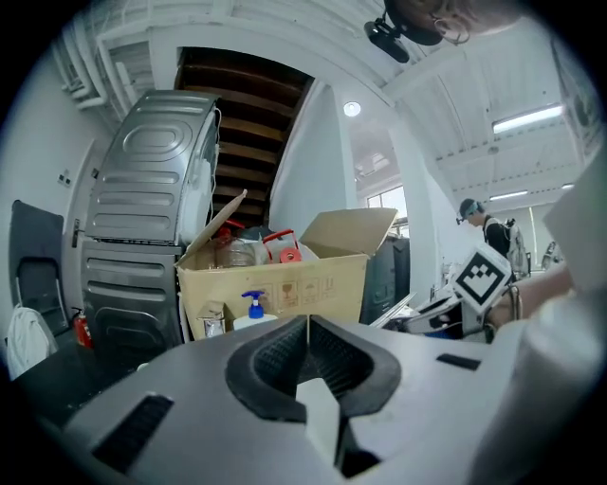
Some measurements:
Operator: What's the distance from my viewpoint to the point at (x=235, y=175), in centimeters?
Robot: 155.0 centimeters
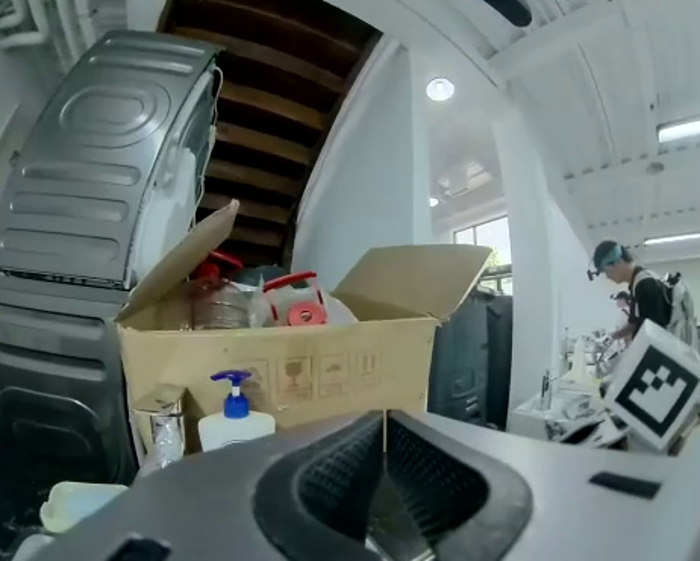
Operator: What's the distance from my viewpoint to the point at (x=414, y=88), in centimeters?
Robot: 90.4 centimeters
